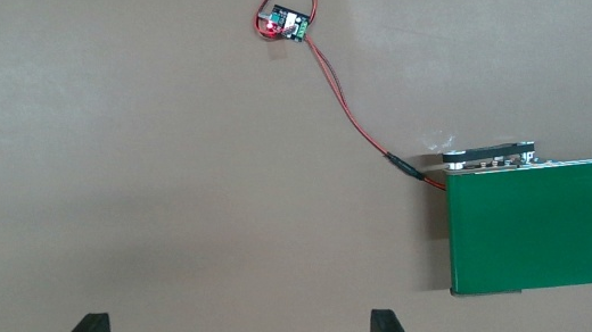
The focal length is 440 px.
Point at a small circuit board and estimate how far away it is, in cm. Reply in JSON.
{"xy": [286, 22], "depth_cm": 56.5}
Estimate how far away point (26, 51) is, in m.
0.587
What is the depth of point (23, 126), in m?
0.599
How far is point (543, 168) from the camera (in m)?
0.517
